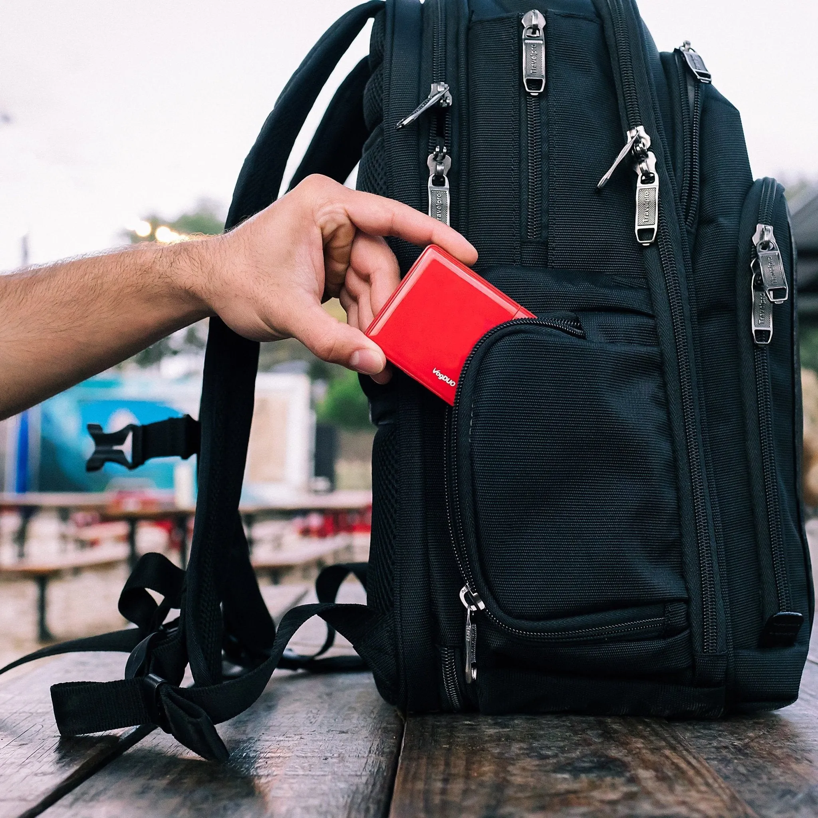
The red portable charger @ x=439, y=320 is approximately 6.4 cm in width.
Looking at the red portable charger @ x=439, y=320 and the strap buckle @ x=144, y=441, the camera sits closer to the red portable charger.
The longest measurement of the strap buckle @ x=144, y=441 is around 6.7 cm.
